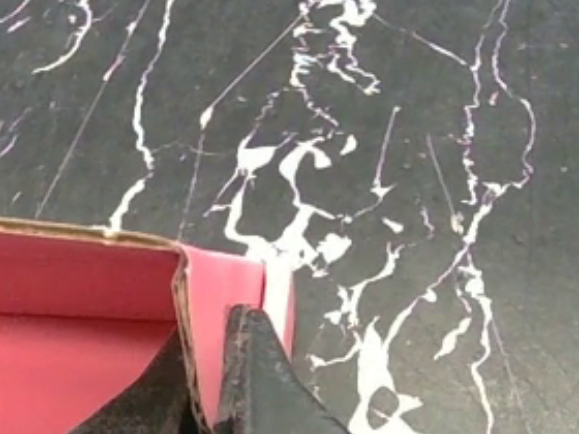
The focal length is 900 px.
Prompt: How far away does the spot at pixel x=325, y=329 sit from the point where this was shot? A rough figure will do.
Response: About 20 cm from the camera.

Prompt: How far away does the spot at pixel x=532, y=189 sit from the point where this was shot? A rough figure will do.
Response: About 22 cm from the camera.

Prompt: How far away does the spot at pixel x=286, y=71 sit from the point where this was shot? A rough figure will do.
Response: About 25 cm from the camera.

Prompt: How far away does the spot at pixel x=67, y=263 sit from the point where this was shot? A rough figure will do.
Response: About 18 cm from the camera.

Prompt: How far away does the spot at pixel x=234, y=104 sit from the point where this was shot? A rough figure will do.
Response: About 24 cm from the camera.

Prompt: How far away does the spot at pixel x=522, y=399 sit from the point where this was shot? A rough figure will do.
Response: About 19 cm from the camera.

